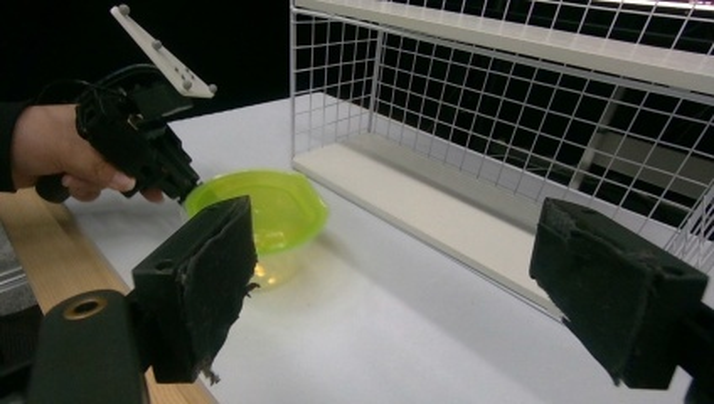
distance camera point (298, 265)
approx. 32.9 cm

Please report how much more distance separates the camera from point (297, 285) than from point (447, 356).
approx. 4.4 cm

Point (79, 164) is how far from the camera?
approx. 28.4 cm

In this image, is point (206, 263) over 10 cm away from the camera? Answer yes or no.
no

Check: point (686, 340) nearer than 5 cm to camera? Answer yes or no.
no

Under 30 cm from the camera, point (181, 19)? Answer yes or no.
no

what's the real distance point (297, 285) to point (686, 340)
approx. 27.3 cm

